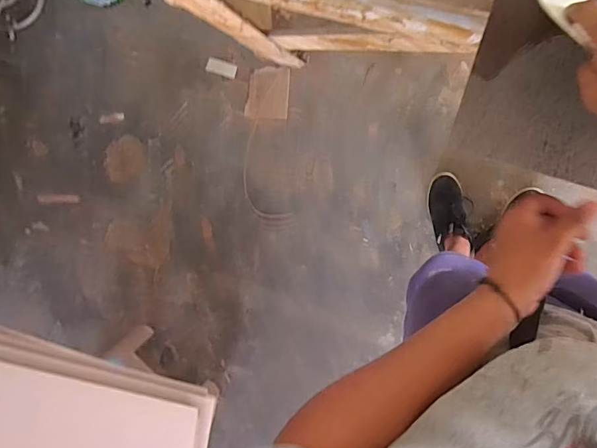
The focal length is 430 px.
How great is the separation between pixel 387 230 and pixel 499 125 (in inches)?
36.51

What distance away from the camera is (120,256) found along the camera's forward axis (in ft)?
5.271

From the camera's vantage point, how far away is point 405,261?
129.3 cm

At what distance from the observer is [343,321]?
4.492 feet

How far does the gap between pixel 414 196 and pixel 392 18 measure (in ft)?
2.555

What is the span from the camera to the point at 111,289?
63.68 inches

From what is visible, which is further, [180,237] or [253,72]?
[180,237]

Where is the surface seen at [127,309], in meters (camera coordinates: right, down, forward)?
(-0.544, 0.269, 1.577)

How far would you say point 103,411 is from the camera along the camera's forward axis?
1615 millimetres

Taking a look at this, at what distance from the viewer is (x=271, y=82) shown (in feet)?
4.380

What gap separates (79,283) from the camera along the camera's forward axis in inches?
65.92

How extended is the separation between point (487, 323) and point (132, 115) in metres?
1.417

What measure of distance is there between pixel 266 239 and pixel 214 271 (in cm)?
21.6

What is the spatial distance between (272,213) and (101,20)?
0.870 metres

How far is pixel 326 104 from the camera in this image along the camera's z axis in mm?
1304

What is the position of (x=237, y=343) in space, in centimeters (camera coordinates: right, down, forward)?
(-18.4, 37.7, 150.4)

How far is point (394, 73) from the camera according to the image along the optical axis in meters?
1.228

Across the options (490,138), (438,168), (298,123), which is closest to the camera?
(490,138)

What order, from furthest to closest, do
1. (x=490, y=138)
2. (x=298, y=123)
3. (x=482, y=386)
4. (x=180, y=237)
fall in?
(x=180, y=237) > (x=298, y=123) > (x=490, y=138) > (x=482, y=386)

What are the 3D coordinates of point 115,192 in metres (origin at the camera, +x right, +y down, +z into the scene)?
(-0.593, -0.116, 1.555)

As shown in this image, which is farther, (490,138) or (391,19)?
(391,19)

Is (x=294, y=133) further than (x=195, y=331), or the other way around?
(x=195, y=331)

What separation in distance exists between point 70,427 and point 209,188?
2.754 feet
